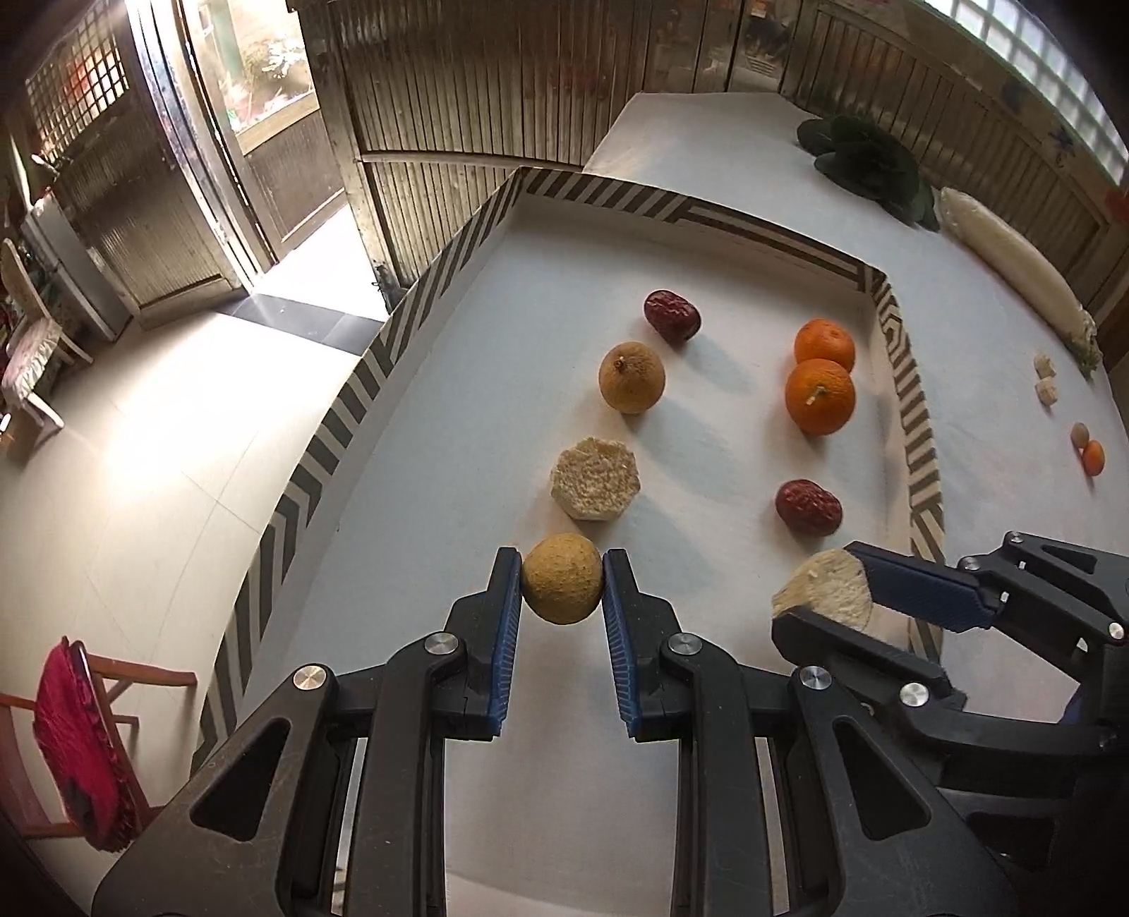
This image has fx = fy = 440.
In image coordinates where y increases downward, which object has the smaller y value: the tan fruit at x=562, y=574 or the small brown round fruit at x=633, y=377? the small brown round fruit
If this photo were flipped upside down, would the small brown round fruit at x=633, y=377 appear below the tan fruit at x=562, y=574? yes
